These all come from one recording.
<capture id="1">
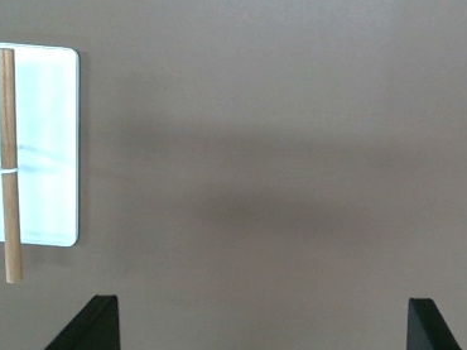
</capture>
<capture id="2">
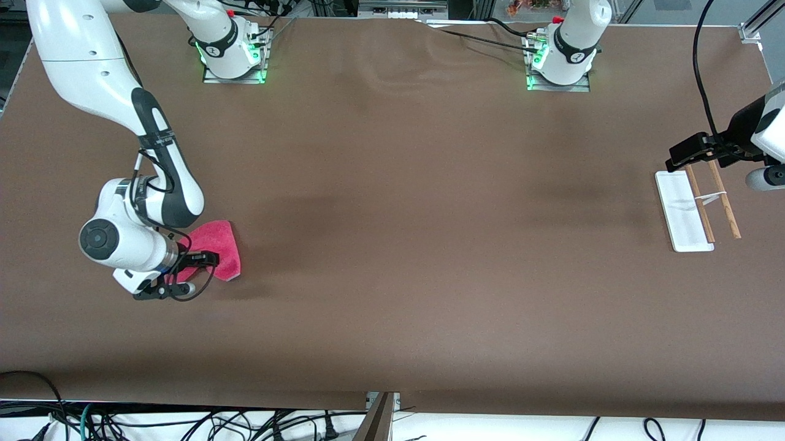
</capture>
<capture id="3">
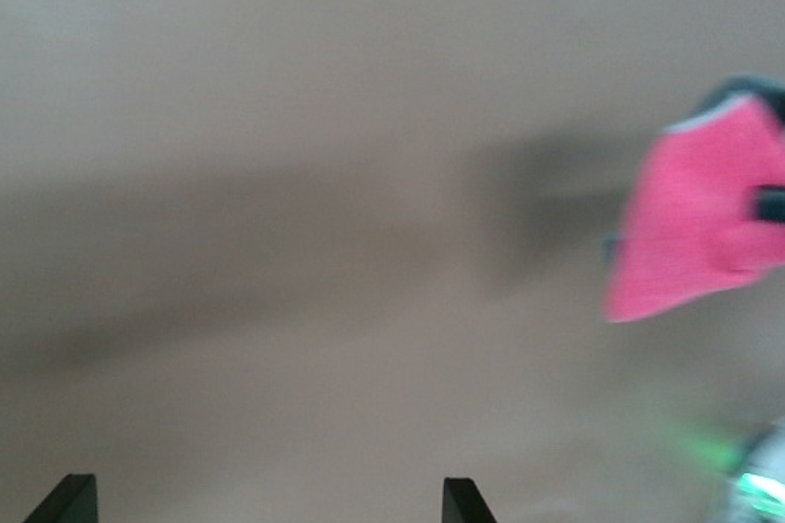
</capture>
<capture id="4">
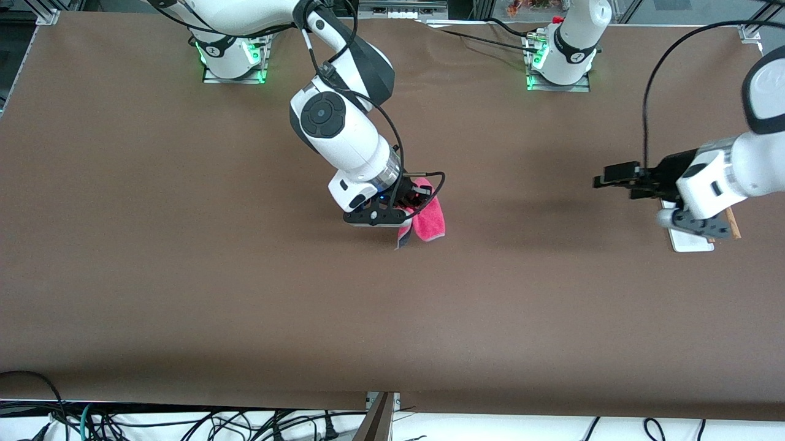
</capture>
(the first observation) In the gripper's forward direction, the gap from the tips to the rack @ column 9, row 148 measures 309 mm.
